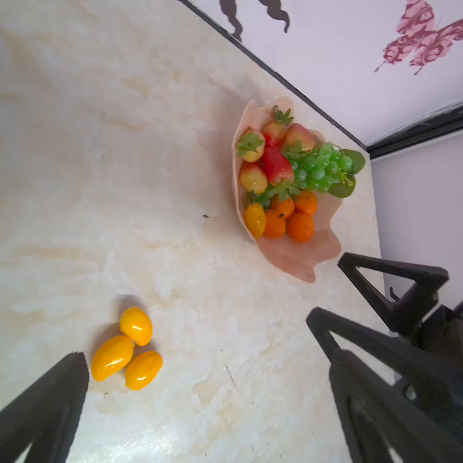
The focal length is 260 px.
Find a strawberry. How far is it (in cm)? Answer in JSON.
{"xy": [253, 179], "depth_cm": 34.6}
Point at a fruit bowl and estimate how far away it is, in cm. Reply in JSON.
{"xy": [294, 256], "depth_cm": 39.0}
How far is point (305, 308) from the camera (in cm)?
44.1
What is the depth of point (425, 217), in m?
0.68
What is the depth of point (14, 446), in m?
0.07
